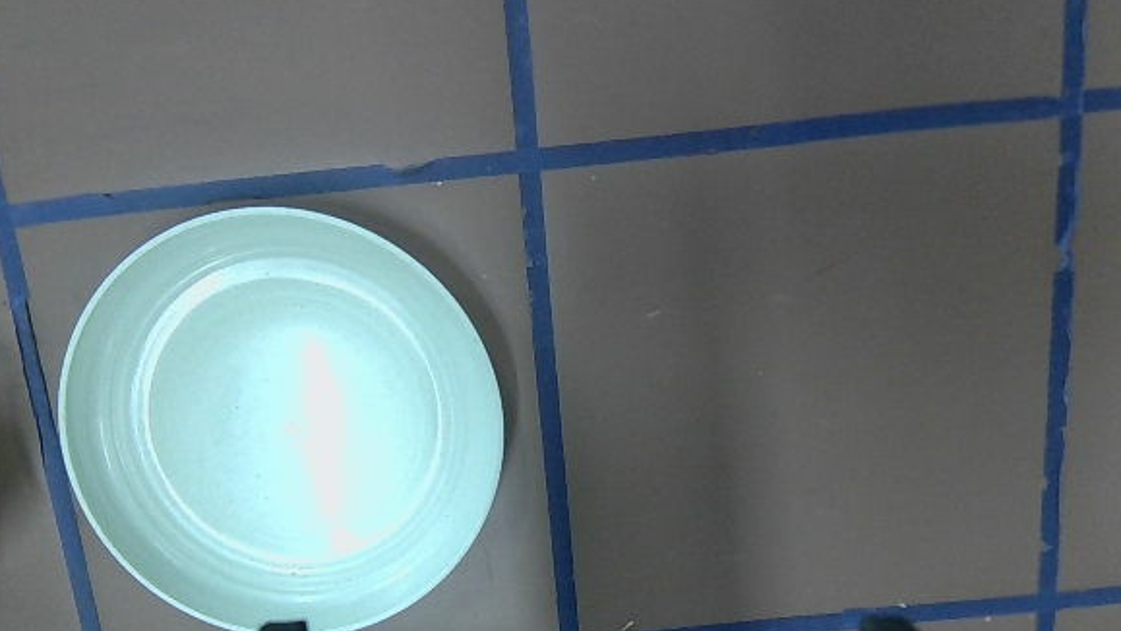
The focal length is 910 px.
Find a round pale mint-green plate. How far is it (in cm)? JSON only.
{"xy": [279, 403], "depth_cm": 42.0}
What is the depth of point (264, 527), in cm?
43.3
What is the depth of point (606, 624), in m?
0.455
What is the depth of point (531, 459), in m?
0.434
